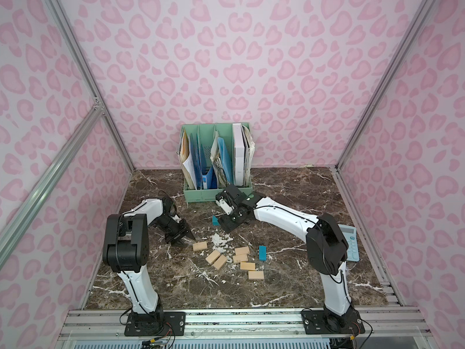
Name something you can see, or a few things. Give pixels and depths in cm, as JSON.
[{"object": "natural wooden rectangular block", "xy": [199, 246], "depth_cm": 92.8}, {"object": "aluminium front rail frame", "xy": [81, 324], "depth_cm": 76.2}, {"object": "small teal rectangular block", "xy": [263, 249], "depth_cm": 92.2}, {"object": "papers and folders stack", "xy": [235, 168], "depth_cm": 105.4}]
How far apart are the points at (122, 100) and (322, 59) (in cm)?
85.2
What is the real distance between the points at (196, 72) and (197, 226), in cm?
66.1
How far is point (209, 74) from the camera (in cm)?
89.8
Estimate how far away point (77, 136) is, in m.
0.798
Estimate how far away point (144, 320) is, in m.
0.650
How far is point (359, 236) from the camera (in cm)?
97.5
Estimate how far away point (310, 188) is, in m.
1.139
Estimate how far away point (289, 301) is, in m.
0.800
